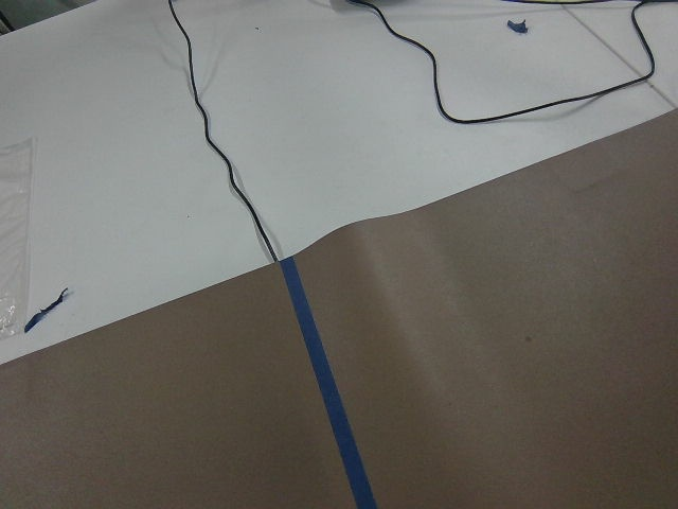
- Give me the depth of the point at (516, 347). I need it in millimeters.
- 290 millimeters
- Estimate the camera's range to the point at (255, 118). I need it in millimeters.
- 592 millimeters
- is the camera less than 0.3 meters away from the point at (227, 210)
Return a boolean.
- false
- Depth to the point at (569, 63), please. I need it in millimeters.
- 553 millimeters
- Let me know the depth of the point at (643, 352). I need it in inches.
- 11 inches
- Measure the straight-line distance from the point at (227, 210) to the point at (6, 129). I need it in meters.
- 0.38 meters
